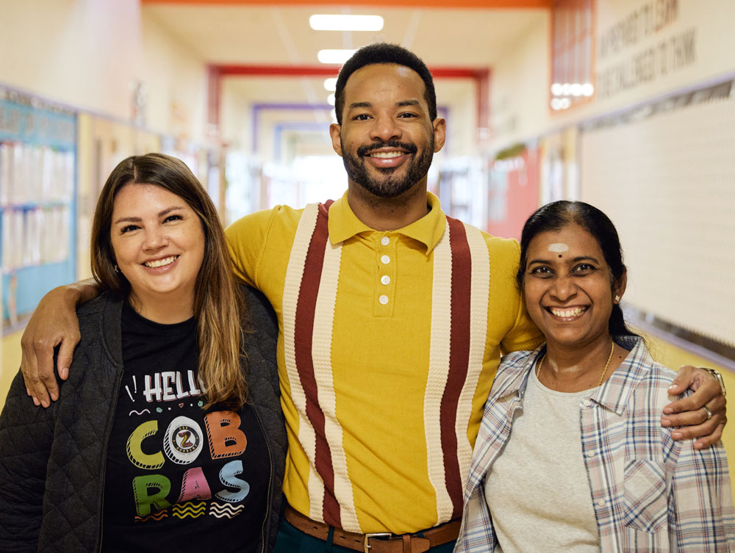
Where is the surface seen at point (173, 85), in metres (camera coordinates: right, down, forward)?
(-2.47, -2.43, 8.72)

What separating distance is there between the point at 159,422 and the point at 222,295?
1.20 ft

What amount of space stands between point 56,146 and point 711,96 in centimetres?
417

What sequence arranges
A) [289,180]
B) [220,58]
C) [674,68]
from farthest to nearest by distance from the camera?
[289,180]
[220,58]
[674,68]

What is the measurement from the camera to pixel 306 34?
848 cm

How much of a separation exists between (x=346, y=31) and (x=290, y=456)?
726 centimetres

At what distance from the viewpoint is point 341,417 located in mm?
1712

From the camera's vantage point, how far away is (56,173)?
486 cm

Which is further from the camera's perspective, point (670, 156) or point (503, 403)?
point (670, 156)

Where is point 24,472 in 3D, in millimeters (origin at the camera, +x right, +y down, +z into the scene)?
(-831, 476, 1661)

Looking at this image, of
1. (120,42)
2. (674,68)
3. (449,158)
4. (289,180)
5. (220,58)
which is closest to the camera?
(674,68)

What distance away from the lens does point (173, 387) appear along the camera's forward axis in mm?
1750

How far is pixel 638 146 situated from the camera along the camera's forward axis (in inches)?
180

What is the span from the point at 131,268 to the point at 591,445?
119 cm

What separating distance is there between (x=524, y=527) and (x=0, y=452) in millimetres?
1266

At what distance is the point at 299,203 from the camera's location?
2303 centimetres

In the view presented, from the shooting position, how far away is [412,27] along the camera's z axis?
26.6ft

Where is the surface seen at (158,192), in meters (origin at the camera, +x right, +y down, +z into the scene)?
(-0.54, -0.22, 1.76)

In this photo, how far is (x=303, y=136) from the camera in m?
20.8

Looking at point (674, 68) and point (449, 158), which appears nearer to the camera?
point (674, 68)

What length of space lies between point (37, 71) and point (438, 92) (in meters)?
8.79

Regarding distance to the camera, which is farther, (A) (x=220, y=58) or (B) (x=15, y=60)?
(A) (x=220, y=58)

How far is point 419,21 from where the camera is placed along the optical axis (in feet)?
25.8
